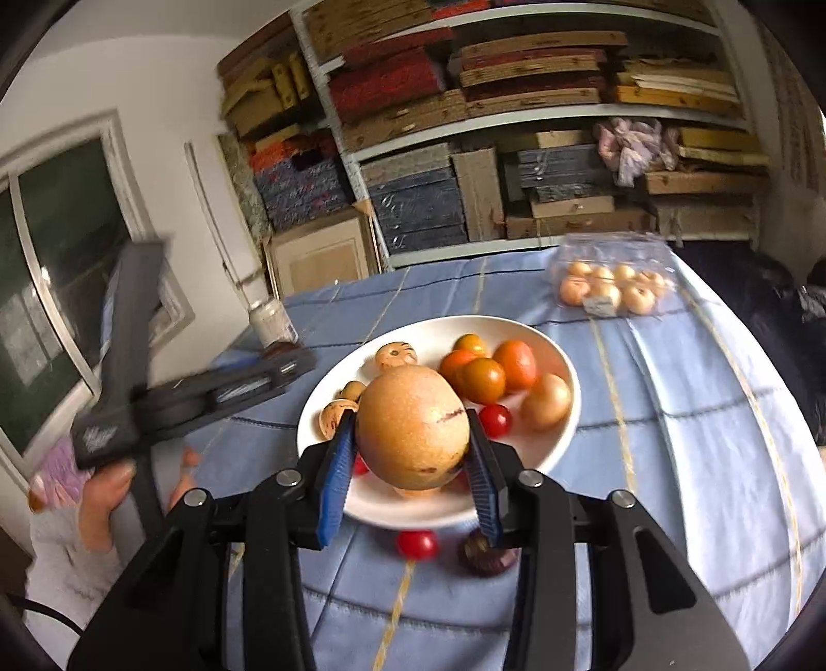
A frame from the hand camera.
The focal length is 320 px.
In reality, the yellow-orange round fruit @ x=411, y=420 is 3.7 centimetres wide.
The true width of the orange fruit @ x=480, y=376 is 3.8 centimetres.
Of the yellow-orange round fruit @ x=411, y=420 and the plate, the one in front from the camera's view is the yellow-orange round fruit.
